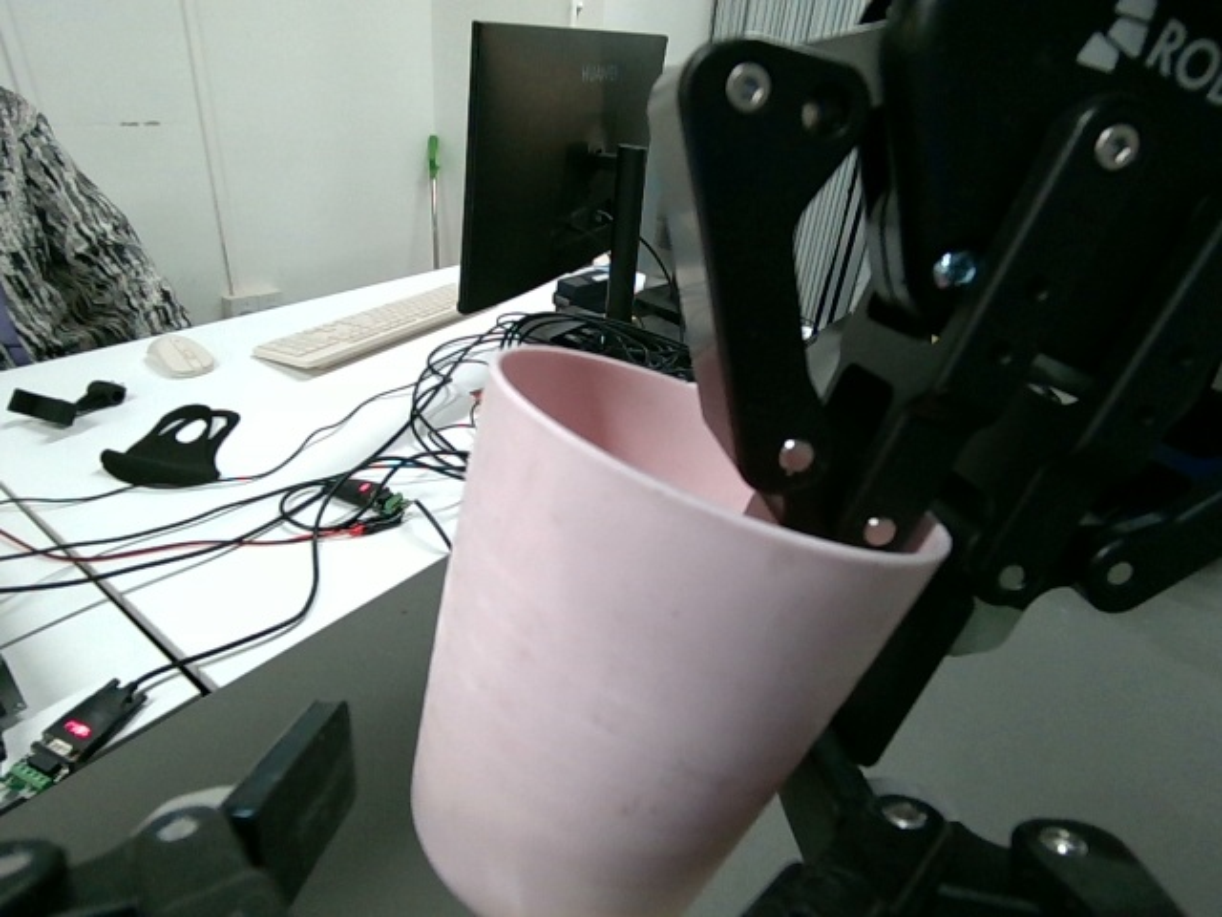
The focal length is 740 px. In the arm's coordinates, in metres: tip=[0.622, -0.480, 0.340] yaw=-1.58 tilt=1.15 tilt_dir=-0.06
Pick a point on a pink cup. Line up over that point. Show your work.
Pink cup: at (646, 650)
Going straight down, the gripper lands at: (571, 746)
Error right in the picture ≈ 0.008 m
Error up in the picture ≈ -0.038 m, after correcting for the viewing angle (in raw pixels, the point is above the landing spot)
Picture right, in the arm's axes = (cos(yaw), sin(yaw)) = (cos(-1.58), sin(-1.58)) = (-0.009, -1.000)
Picture up, in the arm's axes = (-sin(yaw), cos(yaw)) = (1.000, -0.009)
Move = error right · picture right + error up · picture up = 0.008 · (-0.009, -1.000) + (-0.038) · (1.000, -0.009) = (-0.038, -0.008) m
New position = tip + move = (0.622, -0.480) + (-0.038, -0.008) = (0.584, -0.488) m
Length of the move = √((-0.038)² + (-0.008)²) = 0.039 m
Lined up before moving (within 0.02 m)? 0.039 ≥ 0.02, so no
